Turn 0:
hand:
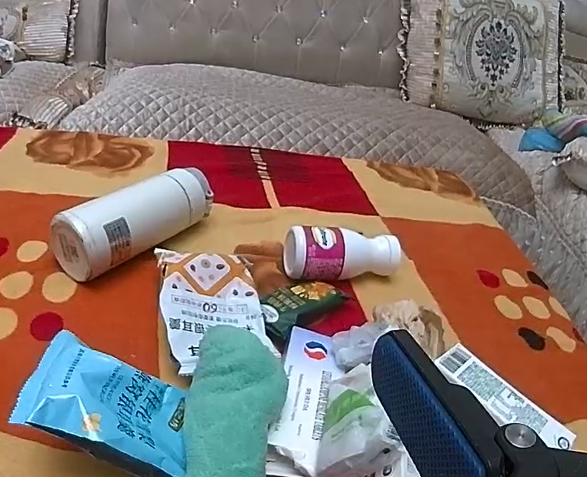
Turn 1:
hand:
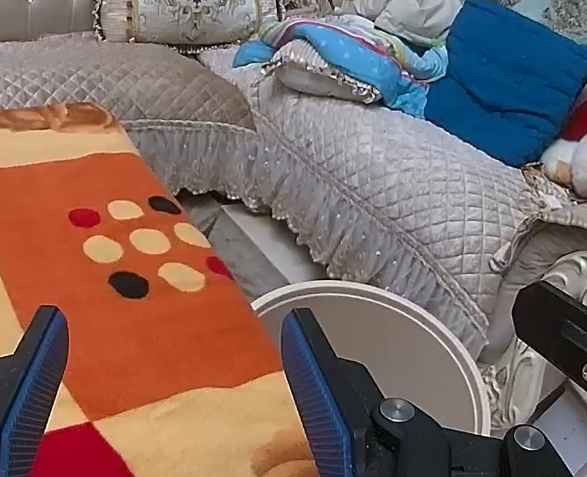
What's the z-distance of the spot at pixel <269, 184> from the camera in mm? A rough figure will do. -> 1296mm
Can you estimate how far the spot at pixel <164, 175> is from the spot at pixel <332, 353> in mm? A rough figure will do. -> 1212mm
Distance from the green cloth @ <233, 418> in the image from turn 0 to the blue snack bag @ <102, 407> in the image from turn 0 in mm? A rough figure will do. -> 71mm
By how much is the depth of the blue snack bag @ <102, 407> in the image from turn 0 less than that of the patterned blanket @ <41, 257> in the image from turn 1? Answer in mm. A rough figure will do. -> 113mm
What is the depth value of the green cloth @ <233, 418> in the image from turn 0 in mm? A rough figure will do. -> 248mm
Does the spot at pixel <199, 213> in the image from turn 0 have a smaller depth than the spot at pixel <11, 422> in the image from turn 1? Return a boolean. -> false
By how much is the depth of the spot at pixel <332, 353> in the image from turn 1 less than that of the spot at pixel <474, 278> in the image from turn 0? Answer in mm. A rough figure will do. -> 390mm
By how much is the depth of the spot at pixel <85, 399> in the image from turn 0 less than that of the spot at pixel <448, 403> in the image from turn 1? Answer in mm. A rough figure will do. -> 246mm
